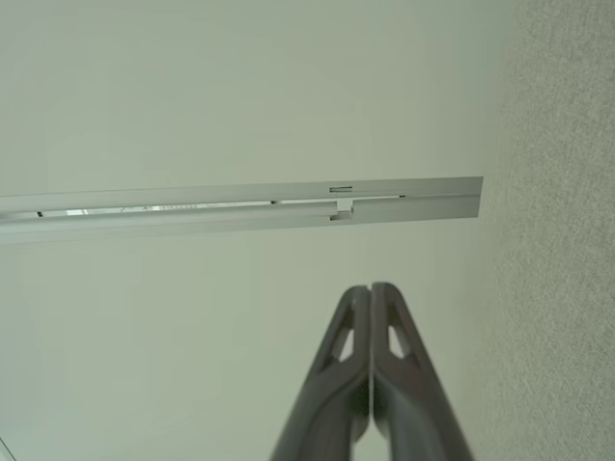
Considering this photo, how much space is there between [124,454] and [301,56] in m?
0.844

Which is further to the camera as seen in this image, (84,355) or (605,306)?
(84,355)

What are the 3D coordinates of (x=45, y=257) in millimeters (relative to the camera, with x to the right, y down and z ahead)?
(-390, 43, 753)

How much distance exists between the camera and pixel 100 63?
0.636m

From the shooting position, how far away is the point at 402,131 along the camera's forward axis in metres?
0.697

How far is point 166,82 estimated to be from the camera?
2.139 feet

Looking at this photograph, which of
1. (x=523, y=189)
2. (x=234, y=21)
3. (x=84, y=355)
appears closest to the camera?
(x=523, y=189)

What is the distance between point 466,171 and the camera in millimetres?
719

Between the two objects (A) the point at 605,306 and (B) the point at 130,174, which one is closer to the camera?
(A) the point at 605,306

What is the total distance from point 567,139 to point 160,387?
84.2cm

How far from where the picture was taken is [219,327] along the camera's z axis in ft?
2.713

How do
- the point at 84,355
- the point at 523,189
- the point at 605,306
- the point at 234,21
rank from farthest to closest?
the point at 84,355
the point at 234,21
the point at 523,189
the point at 605,306

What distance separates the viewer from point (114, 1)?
613 millimetres

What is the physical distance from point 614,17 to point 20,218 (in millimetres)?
757

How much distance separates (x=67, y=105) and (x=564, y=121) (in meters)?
0.615

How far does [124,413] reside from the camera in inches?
36.37

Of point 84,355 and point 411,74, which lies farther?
point 84,355

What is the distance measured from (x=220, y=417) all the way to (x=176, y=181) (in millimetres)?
490

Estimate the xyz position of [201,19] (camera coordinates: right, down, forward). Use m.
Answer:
(-0.131, -0.264, 0.631)

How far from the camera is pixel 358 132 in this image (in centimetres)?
70.2

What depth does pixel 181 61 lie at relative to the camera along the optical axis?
2.093 ft

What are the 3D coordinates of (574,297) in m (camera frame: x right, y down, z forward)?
(0.137, 0.034, 0.230)

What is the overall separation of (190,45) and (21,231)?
1.206 feet
